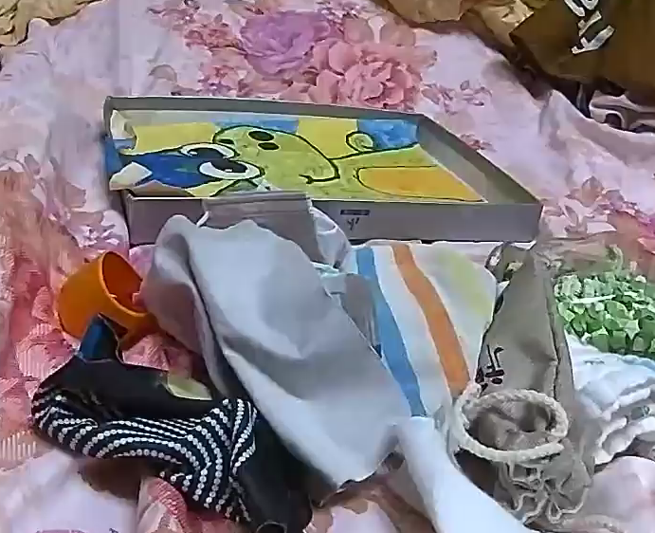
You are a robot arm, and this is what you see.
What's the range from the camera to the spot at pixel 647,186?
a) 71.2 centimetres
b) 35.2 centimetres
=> a)
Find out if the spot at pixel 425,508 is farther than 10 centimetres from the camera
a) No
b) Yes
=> b)
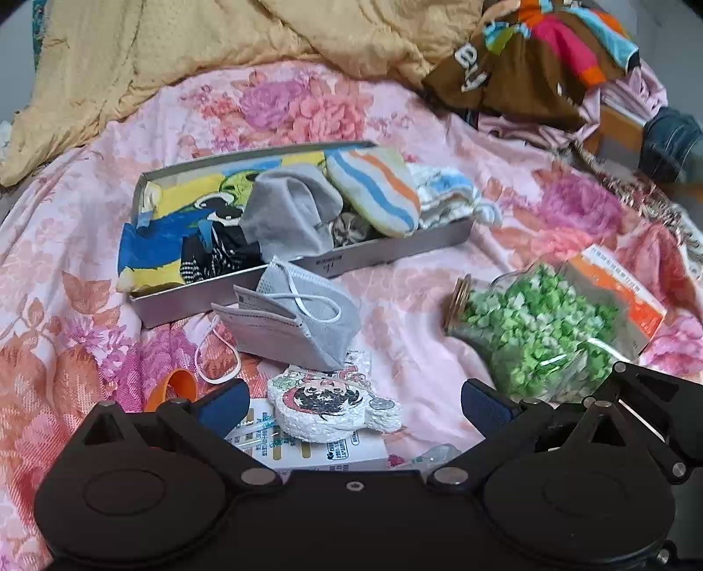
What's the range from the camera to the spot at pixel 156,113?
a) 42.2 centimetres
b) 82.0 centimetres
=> a)
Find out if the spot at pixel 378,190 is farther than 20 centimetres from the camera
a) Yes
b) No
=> a)
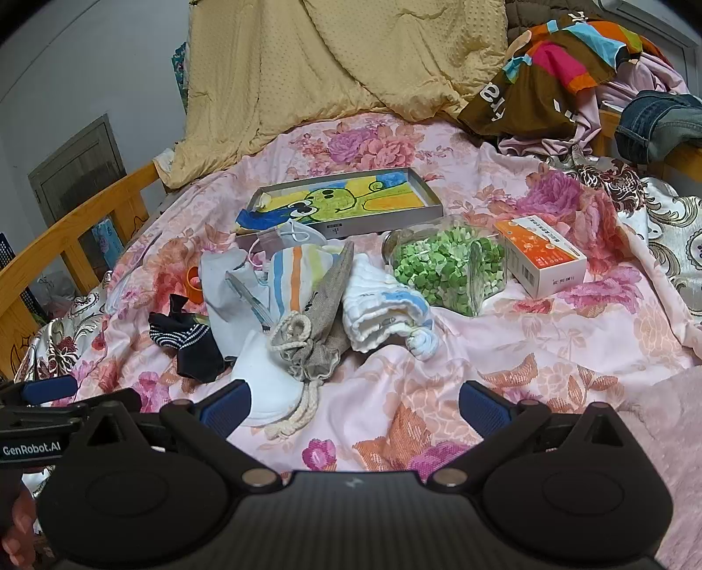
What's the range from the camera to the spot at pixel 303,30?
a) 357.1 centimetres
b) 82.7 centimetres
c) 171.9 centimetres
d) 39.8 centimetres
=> b)
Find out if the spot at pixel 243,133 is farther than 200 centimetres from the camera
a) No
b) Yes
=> a)
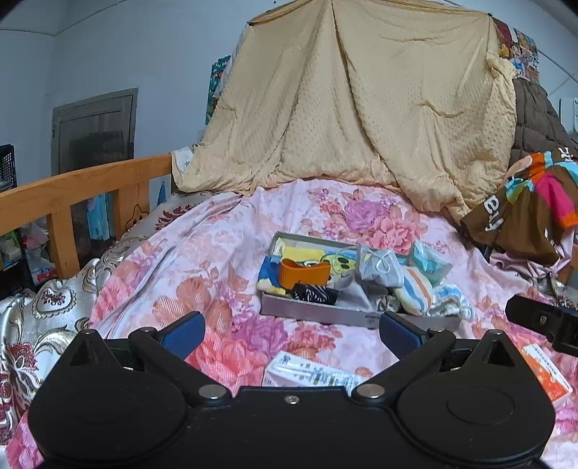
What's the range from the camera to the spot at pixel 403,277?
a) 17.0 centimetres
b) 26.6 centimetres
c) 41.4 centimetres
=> c)
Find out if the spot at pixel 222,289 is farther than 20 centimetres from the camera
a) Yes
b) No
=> a)
